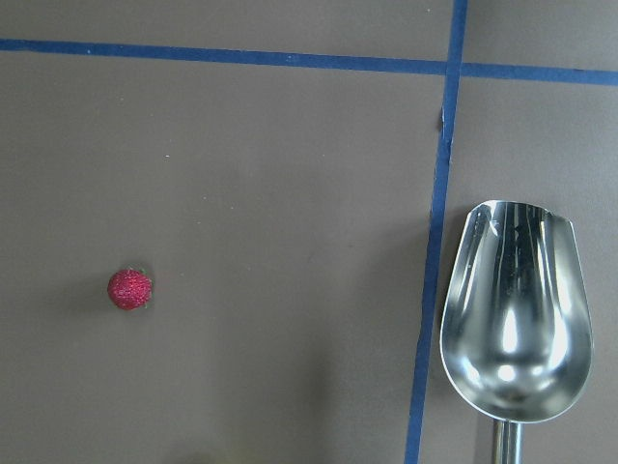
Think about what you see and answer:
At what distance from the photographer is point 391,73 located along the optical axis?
0.332 metres

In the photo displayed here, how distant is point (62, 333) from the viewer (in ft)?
1.213

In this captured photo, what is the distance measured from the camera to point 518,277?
307mm

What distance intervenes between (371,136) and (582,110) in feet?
0.494

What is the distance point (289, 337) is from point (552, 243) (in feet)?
0.663

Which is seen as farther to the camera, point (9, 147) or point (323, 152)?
point (9, 147)

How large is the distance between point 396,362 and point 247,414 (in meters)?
0.125

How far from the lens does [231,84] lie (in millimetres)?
346

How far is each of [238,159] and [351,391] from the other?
20.0 cm

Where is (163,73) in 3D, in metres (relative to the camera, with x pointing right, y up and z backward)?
(-0.116, 0.123, -0.352)

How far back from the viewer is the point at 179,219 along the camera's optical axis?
355mm

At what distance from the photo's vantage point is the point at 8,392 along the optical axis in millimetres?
377

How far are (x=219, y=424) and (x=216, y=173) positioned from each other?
200 mm

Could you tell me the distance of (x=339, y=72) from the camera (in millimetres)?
337

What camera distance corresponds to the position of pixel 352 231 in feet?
1.115

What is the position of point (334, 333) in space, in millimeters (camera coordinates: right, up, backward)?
(19, -80, -344)

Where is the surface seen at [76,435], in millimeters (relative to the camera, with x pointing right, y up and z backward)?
(-195, -171, -371)

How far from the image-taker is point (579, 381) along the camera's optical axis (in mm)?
286

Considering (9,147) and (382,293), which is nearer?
(382,293)

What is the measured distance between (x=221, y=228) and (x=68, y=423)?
0.692 ft

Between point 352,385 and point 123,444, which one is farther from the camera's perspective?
point 123,444
